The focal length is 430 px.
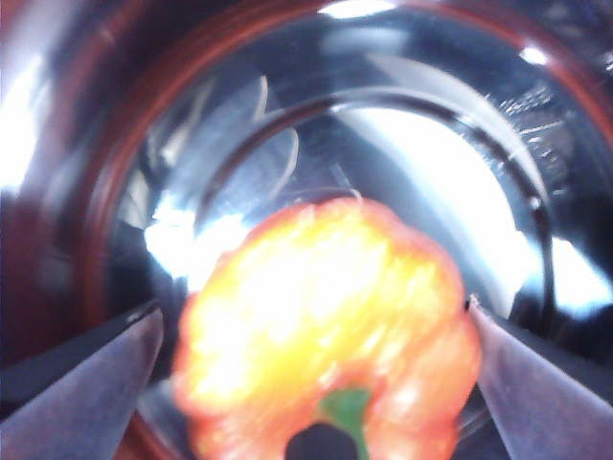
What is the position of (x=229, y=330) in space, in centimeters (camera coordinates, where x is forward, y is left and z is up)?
(9.4, 1.8, -2.2)

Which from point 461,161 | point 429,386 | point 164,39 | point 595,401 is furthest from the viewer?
point 461,161

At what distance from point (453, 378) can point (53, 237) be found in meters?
0.100

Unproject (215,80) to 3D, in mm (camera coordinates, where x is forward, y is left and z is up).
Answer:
(132, 30, 45)

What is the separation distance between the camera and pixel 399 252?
0.098 meters

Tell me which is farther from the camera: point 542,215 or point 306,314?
point 542,215

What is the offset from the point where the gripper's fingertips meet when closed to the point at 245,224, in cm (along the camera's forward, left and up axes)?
(1.2, 2.3, 2.7)

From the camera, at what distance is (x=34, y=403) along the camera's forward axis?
0.062 m

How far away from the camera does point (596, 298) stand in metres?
0.146

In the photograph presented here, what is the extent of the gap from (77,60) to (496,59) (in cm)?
12.2

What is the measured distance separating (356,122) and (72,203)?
9.6cm

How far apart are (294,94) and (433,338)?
3.65 inches

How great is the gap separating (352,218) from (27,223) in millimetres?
75

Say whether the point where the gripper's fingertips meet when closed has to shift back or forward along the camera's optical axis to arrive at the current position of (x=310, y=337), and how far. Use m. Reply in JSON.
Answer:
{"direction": "back", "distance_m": 0.040}

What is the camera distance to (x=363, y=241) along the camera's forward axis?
0.098 m

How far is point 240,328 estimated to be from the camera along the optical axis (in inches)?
3.70

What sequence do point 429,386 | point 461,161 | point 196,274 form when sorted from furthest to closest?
point 461,161
point 196,274
point 429,386

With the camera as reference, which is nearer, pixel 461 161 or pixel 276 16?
pixel 276 16

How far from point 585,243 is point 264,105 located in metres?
0.120

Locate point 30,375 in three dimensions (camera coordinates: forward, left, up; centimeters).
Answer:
(6.8, 4.5, -2.3)

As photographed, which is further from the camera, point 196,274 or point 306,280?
point 196,274

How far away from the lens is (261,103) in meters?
0.144

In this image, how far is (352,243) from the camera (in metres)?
0.098

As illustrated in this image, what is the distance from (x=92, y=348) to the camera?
7.8 centimetres

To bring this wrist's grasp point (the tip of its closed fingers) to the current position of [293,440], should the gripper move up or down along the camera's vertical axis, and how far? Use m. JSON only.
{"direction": "down", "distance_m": 0.019}

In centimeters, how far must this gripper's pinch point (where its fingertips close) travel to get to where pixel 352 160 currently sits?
5.9

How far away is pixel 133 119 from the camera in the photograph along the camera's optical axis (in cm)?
11.8
